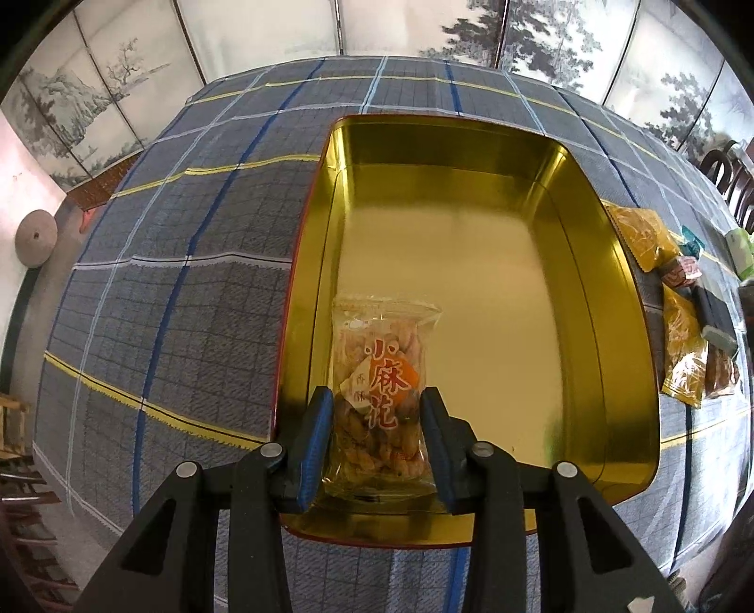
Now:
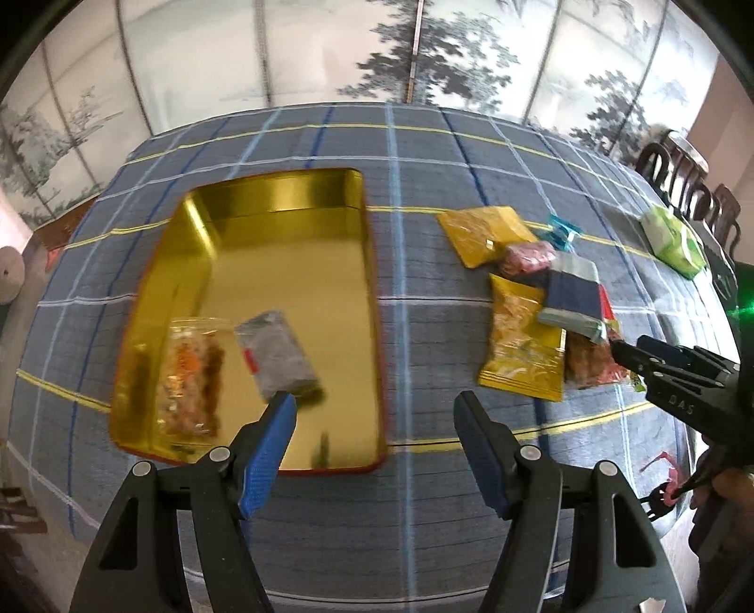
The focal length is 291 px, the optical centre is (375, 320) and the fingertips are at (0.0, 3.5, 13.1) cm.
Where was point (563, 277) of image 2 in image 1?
[707, 294]
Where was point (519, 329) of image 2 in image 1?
[686, 341]
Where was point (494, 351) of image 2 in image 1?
[671, 361]
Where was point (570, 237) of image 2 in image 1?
[700, 253]
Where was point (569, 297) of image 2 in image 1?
[717, 316]
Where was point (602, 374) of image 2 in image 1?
[726, 387]
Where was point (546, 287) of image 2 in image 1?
[698, 303]
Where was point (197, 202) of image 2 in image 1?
[345, 135]
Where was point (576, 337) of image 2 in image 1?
[714, 352]
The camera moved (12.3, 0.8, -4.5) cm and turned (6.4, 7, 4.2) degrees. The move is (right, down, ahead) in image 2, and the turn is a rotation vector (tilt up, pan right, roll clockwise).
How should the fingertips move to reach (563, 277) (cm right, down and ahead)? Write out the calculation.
Match in image 1: (707, 294)
Lens distortion: too large to triangulate
Estimated depth ≈ 21.0 cm
Right of the camera ≈ 16.1 cm
Down from the camera ≈ -3.7 cm
From the fingertips = (right, down, depth) − fingertips = (16.1, -3.7, 21.0) − (0.0, 3.5, 13.1) = (16.1, -7.2, 7.9) cm
Would closing now pinch that exact spot? no
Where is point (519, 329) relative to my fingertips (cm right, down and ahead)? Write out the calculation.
Match in image 1: (686, 341)
Lens distortion: too large to triangulate
Estimated depth ≈ 19.8 cm
Right of the camera ≈ 10.7 cm
Down from the camera ≈ 0.7 cm
From the fingertips = (right, down, depth) − fingertips = (10.7, 0.7, 19.8) − (0.0, 3.5, 13.1) = (10.7, -2.8, 6.7) cm
Would closing now pinch that exact spot? no
